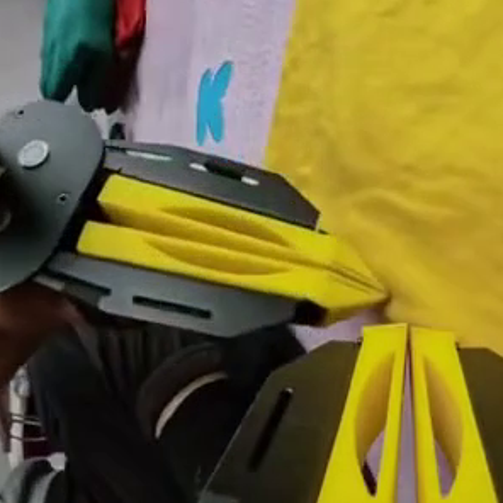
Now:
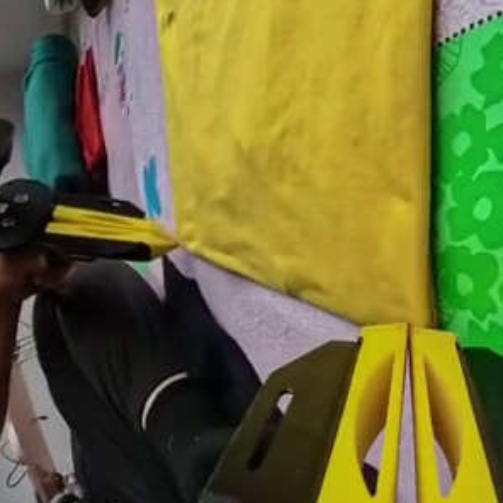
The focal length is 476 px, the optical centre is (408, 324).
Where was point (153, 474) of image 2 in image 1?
[157, 484]
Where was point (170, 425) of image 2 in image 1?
[192, 442]
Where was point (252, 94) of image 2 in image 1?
out of view
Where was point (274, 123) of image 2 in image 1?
out of view
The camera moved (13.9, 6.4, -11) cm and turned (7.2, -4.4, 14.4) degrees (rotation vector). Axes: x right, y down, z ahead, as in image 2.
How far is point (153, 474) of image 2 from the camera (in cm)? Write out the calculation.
In image 1: (157, 484)
Lens distortion: too large to triangulate
Estimated depth ≈ 46.9 cm
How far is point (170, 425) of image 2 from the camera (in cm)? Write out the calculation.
In image 1: (192, 442)
Lens distortion: too large to triangulate
Estimated depth ≈ 43.2 cm
